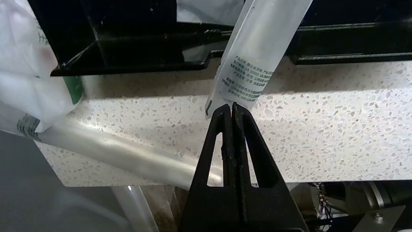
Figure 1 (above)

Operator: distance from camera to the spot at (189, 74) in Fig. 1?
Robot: 7.0 inches
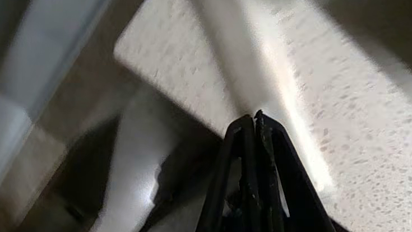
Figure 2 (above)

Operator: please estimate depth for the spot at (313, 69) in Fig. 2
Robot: 9.5 inches
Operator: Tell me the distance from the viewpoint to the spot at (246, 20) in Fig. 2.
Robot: 9.1 inches
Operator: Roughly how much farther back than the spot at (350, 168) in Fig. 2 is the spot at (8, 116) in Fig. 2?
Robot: 11.4 inches
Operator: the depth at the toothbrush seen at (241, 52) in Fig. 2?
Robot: 9.3 inches
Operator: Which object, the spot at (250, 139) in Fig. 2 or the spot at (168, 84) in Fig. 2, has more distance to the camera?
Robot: The spot at (168, 84) in Fig. 2
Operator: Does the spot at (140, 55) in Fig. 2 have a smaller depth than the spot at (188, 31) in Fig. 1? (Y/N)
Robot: N
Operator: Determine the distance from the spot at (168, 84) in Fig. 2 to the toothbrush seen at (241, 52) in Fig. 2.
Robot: 2.2 inches
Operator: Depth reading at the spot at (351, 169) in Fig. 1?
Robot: 8.3 inches
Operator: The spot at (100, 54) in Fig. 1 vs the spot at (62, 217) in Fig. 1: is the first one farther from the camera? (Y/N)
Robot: N
